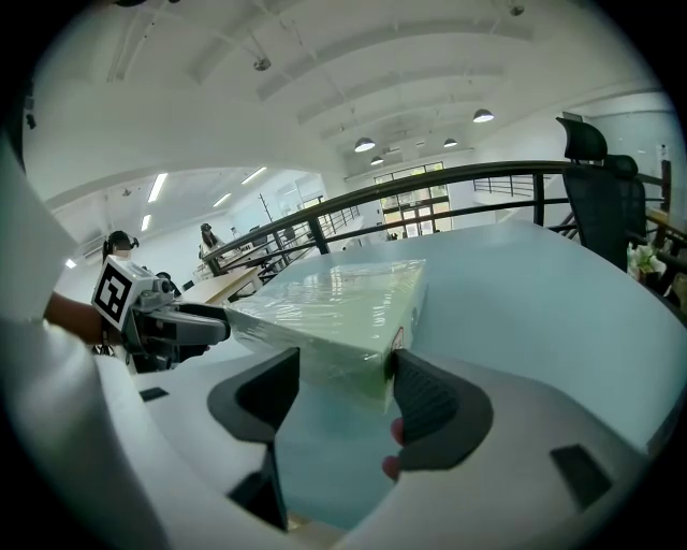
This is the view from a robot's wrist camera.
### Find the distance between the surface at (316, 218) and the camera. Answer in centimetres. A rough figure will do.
It's 103 centimetres away.

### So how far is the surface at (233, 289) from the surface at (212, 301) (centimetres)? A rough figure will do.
About 19 centimetres apart.

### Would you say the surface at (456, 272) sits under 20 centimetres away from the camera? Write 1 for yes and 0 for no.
0

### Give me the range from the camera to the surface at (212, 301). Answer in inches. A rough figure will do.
Roughly 33 inches.

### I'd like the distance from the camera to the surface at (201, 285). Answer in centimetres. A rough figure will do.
Roughly 141 centimetres.

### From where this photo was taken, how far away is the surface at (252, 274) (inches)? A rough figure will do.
47 inches or so.

